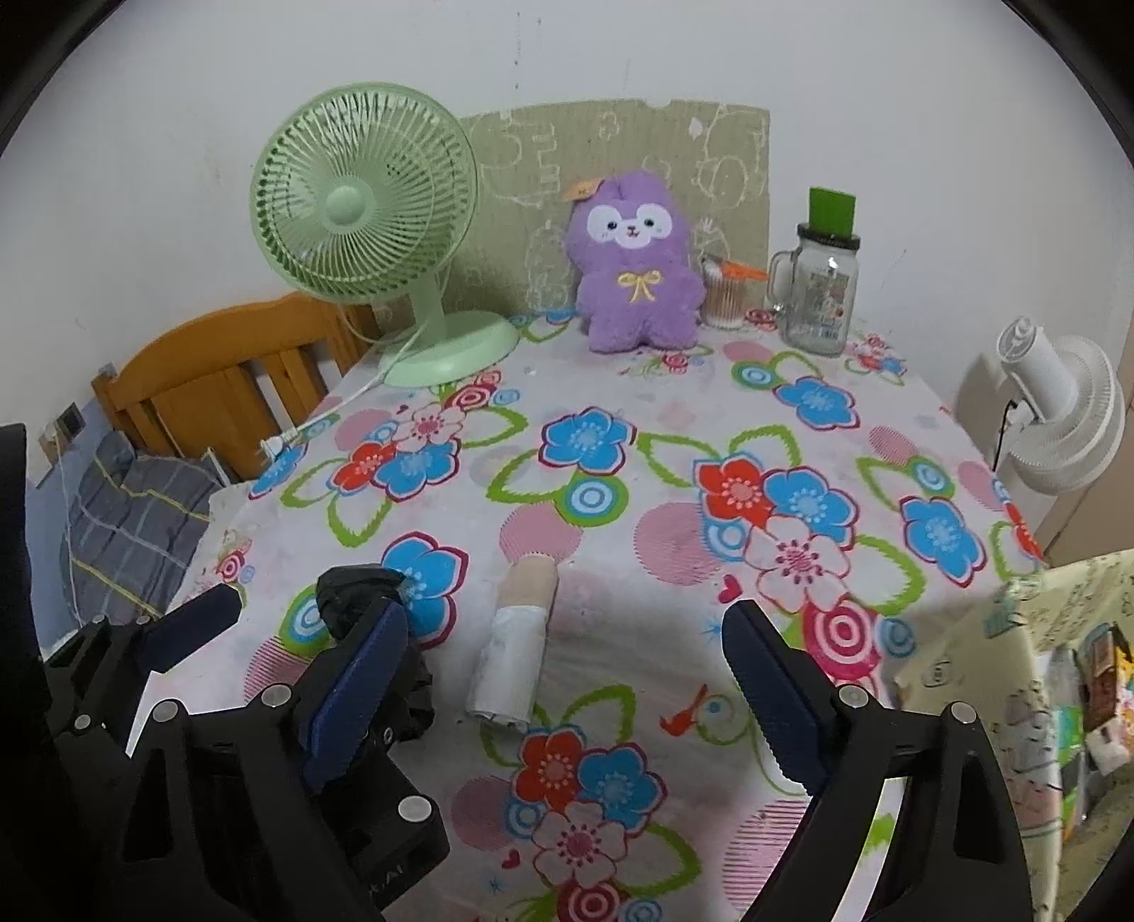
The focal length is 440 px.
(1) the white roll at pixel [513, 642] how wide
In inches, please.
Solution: About 1.2 in
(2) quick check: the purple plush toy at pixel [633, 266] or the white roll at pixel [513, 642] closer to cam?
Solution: The white roll
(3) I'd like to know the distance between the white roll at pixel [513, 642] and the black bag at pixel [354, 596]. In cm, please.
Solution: About 9.1 cm
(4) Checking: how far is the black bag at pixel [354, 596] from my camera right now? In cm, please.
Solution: About 21.4 cm
